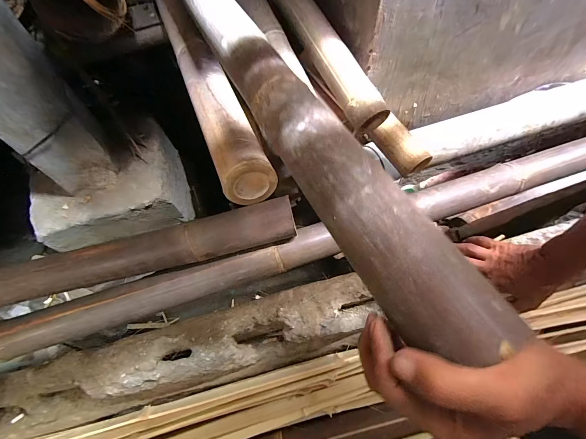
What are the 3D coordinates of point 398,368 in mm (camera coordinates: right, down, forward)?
(69, 98, 200)

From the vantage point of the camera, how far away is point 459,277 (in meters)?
0.208

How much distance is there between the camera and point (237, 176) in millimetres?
492

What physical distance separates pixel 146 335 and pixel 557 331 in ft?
2.834

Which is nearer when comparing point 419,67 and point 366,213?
point 366,213

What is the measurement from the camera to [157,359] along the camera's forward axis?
0.530 m

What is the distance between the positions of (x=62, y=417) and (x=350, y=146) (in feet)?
2.534

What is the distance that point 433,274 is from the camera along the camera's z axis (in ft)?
0.689

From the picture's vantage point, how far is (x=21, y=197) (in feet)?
4.797

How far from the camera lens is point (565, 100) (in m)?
0.833

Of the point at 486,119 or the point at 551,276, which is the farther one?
the point at 486,119

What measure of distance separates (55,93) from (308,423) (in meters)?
1.044

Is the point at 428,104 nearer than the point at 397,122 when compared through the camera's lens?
No

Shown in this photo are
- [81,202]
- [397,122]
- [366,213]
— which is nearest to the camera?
[366,213]

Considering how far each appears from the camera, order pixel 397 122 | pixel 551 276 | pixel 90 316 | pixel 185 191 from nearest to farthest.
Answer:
1. pixel 551 276
2. pixel 90 316
3. pixel 397 122
4. pixel 185 191

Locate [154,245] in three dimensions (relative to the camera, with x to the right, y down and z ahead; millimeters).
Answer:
(-234, 45, 516)

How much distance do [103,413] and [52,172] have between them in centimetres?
73.7

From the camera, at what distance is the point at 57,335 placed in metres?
0.525

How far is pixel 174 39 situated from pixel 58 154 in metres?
0.535

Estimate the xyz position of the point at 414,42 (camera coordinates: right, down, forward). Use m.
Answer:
(0.263, -0.384, 0.658)

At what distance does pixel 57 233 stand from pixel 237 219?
85.7 cm

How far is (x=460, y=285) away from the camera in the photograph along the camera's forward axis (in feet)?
0.671

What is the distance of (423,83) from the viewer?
0.769 metres
